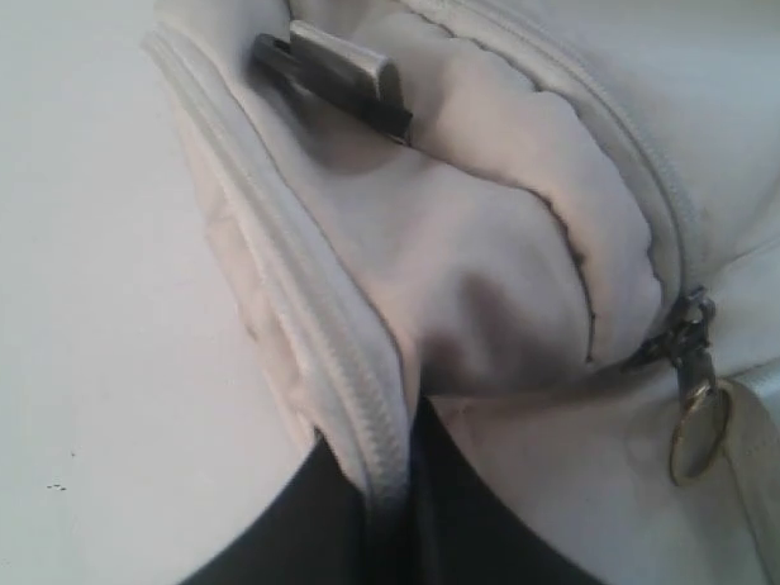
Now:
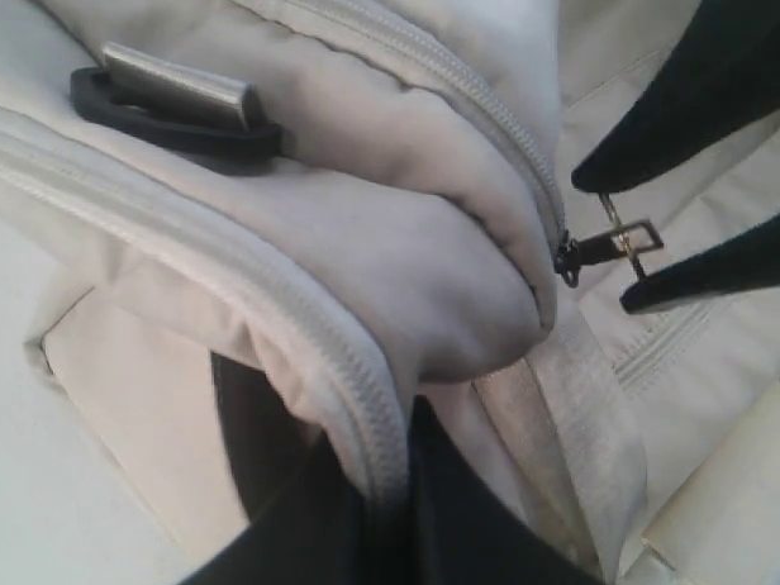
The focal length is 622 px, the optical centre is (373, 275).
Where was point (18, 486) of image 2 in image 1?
[213, 430]
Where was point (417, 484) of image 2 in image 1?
on the gripper
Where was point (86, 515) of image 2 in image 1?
[265, 476]
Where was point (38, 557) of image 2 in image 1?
[217, 503]
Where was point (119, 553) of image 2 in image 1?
hidden
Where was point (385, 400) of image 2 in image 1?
moved
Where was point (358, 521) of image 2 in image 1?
on the gripper
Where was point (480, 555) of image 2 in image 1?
on the gripper
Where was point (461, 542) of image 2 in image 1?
on the gripper
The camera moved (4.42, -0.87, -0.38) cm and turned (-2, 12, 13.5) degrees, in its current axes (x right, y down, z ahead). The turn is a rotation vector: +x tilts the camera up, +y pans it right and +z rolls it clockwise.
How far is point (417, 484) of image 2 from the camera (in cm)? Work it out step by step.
Match in image 1: it moves with the camera, so can't triangulate
Depth by eye ~ 8.5 cm
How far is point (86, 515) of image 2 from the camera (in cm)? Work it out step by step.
Match in image 1: (265, 476)
Lens distortion: small
Without the rotation = (265, 476) rotated by (2, -12, -13.5) degrees = (178, 498)
Shift in x = 178 - 86 = 92 px
Pixels from centre = 178 - 373 = -195 px
Depth = (focal length * move right - pixels from centre * move ahead) / shift = (622 * 4.42 - (-195) * (-0.38)) / 92 = (2749.24 - 74.1) / 92 = 2675.14 / 92 = 29.1 cm
